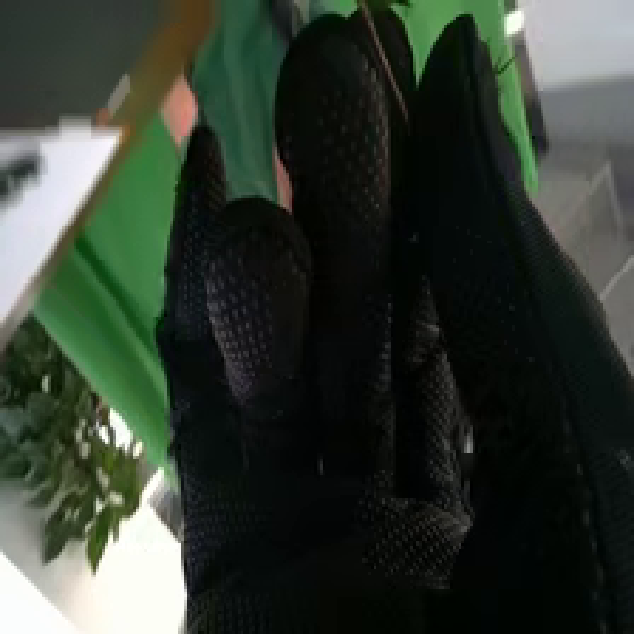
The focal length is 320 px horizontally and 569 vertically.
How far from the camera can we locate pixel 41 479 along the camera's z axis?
2384mm

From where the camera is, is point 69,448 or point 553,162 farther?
point 553,162

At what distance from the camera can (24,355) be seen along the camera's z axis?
2329mm

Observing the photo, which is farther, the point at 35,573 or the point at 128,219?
the point at 35,573

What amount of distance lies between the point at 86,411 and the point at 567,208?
184.80 inches

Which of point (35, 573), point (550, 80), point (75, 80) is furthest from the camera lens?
point (550, 80)

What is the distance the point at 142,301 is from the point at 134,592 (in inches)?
87.80

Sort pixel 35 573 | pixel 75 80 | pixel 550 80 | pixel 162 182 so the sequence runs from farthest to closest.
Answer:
pixel 550 80, pixel 35 573, pixel 162 182, pixel 75 80

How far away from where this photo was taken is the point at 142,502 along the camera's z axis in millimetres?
3357

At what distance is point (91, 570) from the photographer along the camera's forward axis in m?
2.529

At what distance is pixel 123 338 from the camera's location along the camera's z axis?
1413 millimetres

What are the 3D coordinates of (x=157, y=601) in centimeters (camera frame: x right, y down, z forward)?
(-155.6, 153.8, 302.5)

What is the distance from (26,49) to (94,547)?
3.092 meters

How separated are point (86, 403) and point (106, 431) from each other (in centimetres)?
20.0

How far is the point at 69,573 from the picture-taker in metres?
2.443

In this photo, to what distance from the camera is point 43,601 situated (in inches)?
88.87

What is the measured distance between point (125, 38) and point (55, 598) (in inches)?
118.33

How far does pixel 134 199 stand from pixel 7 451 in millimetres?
2005

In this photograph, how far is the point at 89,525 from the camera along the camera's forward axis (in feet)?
8.305

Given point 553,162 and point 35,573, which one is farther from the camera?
point 553,162

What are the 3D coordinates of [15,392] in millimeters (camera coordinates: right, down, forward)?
(-2218, 316, 2311)

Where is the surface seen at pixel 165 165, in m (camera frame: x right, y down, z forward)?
(-0.579, -0.315, 1.192)

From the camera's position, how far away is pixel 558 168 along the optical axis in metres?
3.356
